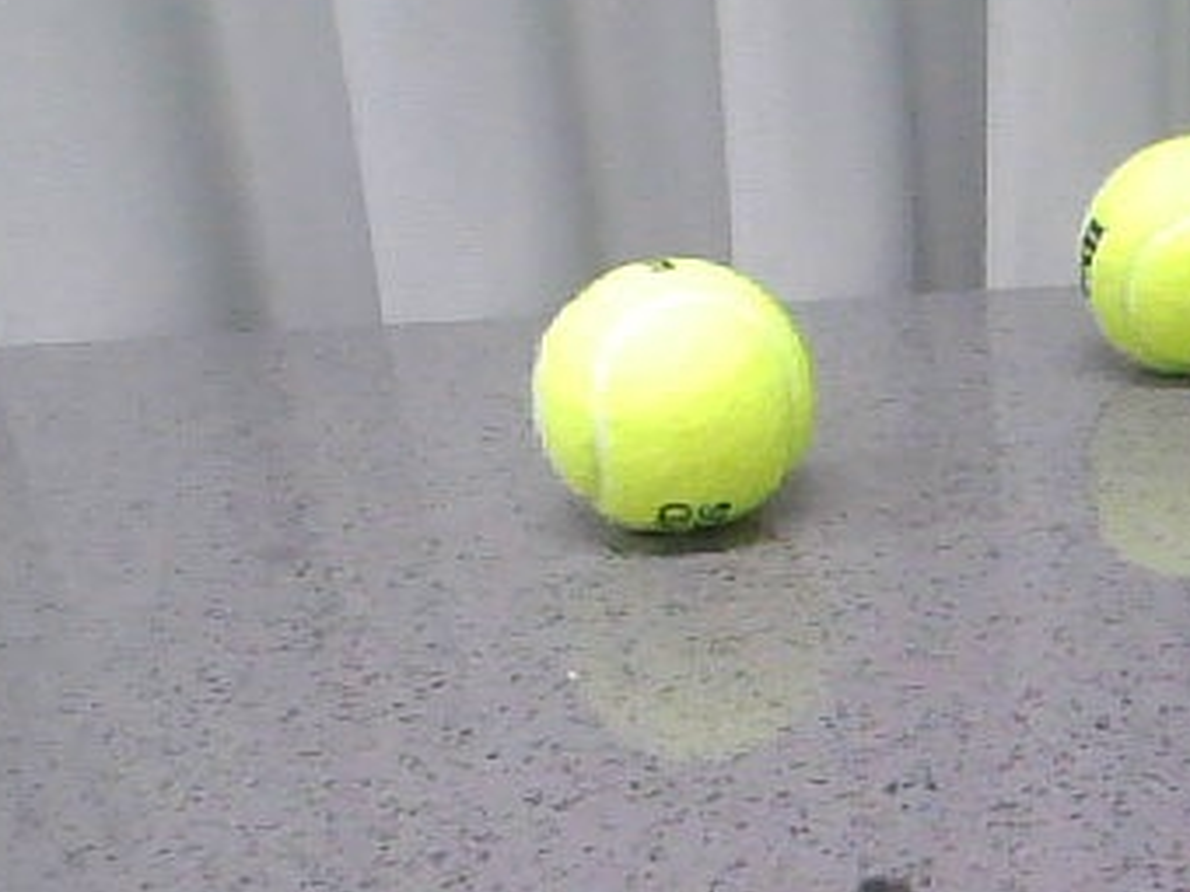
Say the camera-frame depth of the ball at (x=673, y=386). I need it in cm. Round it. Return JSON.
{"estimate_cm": 41}

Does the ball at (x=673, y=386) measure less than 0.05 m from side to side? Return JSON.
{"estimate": false}

